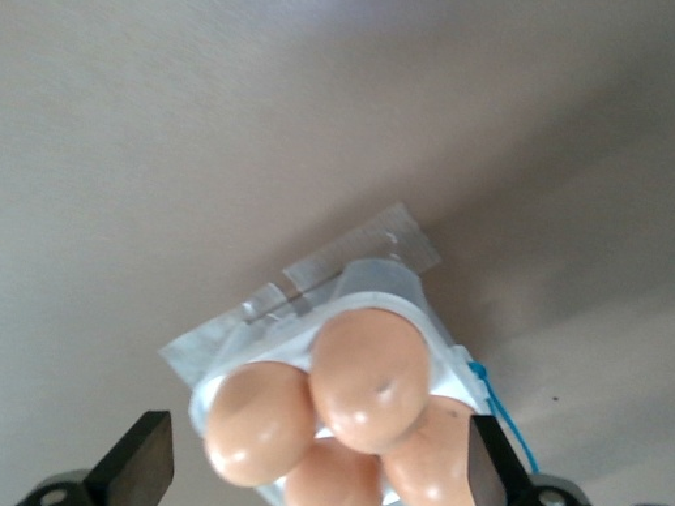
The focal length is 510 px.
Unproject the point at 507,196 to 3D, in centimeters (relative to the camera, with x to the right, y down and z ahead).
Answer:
(6.3, -2.1, 18.6)

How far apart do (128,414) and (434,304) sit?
0.525 feet

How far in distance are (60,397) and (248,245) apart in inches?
5.20

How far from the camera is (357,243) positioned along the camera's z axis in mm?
201

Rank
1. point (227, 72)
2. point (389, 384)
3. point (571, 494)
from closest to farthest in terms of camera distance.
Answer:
point (571, 494) < point (389, 384) < point (227, 72)

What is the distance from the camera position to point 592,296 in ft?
0.653

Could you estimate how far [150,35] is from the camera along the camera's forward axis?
0.578 feet

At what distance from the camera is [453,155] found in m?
0.182

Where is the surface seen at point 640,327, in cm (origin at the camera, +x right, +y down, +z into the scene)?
(12.5, 3.1, 20.2)

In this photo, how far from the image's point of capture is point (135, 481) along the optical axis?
0.128 meters

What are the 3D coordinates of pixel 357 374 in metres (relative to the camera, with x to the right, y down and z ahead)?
(0.006, 0.038, 0.160)

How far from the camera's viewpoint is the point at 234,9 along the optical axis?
169 mm

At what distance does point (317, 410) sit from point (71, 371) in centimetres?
14.2

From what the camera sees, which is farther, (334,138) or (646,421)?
(646,421)

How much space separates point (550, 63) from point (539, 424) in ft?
0.516

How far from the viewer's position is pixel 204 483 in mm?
267

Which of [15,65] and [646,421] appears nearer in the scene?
[15,65]

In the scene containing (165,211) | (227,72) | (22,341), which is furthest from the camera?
(22,341)

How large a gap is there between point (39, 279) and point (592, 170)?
0.757 feet

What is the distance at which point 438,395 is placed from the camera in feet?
0.608

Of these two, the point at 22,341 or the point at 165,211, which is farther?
the point at 22,341

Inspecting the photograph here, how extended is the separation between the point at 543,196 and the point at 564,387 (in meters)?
0.091

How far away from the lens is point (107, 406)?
0.827 ft
